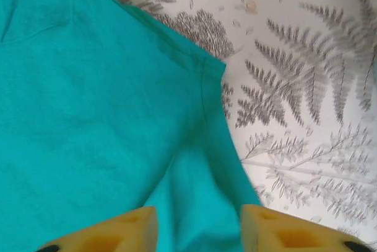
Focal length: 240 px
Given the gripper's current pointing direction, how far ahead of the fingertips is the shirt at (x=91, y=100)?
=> ~12.4 cm
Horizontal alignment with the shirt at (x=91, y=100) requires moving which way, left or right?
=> left
